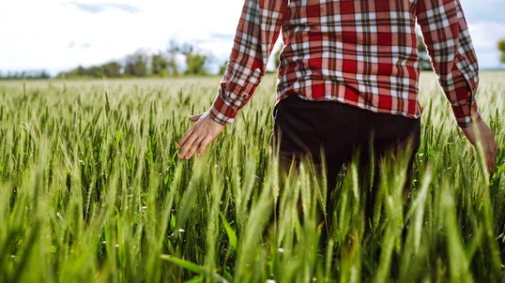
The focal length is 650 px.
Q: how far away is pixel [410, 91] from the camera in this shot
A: roughly 1.67 m
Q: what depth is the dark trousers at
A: roughly 1.65 m
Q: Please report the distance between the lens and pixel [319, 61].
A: roughly 1.64 m
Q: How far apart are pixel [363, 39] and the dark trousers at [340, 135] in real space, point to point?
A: roughly 0.25 m
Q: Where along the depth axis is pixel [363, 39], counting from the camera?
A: roughly 1.65 m
